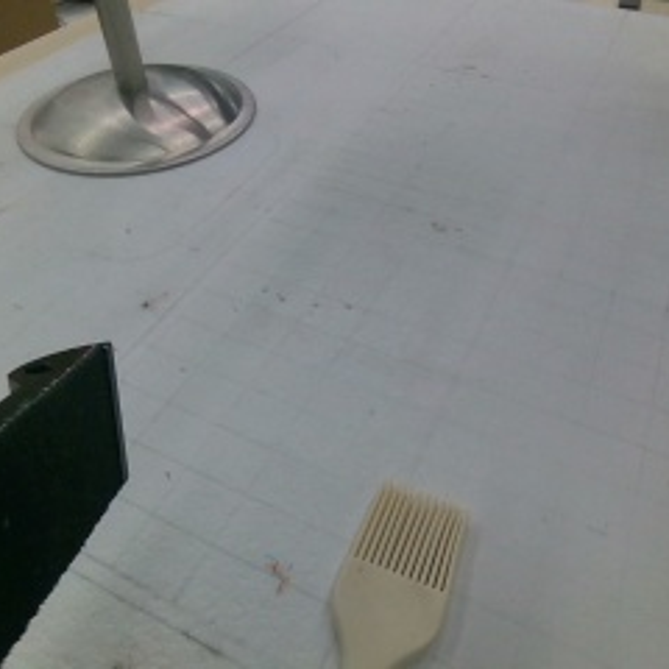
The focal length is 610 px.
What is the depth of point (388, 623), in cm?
16.8
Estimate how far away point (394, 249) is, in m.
0.29
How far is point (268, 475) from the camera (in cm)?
20.8
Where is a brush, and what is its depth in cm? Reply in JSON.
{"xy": [397, 572], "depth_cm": 17.8}
